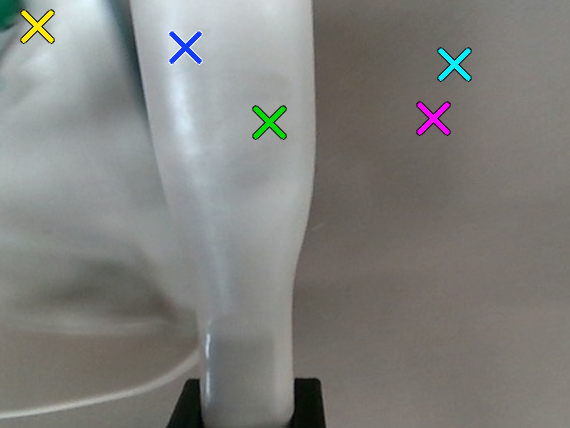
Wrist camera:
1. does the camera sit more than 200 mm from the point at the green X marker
no
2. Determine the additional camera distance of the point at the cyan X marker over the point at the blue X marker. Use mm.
55 mm
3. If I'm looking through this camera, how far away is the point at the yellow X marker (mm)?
194 mm
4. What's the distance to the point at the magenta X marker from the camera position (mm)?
190 mm
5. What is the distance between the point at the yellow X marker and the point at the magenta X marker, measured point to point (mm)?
140 mm
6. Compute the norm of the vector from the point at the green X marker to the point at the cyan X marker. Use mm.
82 mm
